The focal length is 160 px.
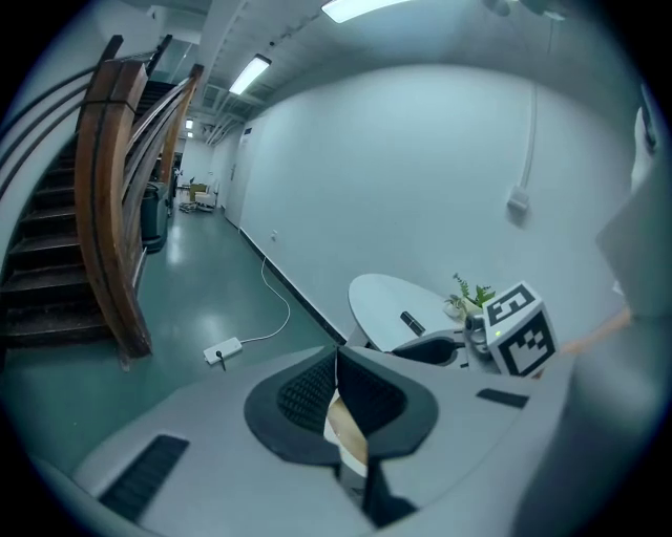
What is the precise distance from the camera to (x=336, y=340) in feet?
3.980

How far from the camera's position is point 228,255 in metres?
1.759

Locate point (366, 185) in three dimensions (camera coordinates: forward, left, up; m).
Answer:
(0.941, -0.198, 0.534)

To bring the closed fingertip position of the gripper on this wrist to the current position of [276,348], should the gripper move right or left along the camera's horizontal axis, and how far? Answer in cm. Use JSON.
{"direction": "left", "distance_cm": 40.8}

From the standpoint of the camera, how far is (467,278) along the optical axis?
638 mm

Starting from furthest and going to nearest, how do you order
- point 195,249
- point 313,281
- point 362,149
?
1. point 195,249
2. point 313,281
3. point 362,149

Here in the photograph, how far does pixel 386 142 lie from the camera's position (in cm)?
81.6

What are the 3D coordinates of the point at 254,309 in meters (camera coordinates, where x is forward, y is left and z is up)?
(1.191, 0.666, -0.345)

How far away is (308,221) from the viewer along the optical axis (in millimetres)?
1320

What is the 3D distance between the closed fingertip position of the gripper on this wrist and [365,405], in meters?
0.046

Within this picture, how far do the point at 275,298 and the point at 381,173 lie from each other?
1.329 m

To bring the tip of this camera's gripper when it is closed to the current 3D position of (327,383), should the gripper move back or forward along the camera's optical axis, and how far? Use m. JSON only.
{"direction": "back", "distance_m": 0.022}

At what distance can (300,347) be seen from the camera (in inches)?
41.10

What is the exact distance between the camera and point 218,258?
1632 mm

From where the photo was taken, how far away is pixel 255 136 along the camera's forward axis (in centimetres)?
204.4

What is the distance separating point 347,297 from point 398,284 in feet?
1.794

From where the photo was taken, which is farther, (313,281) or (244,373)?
(313,281)

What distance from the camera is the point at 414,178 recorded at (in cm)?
75.4

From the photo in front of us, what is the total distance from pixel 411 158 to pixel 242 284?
168.3 centimetres

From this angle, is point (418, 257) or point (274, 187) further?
point (274, 187)

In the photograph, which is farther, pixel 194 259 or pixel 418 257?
pixel 194 259

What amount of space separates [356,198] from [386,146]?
393 mm

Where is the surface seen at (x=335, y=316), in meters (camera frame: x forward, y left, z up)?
(1.218, 0.005, -0.382)

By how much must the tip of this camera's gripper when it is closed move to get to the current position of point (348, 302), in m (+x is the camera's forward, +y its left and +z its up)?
(1.015, -0.078, -0.198)

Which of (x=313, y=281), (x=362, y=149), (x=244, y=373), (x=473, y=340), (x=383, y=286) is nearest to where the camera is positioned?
(x=244, y=373)

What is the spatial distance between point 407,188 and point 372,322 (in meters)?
0.785

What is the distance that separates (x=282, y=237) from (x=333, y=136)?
105.5 cm
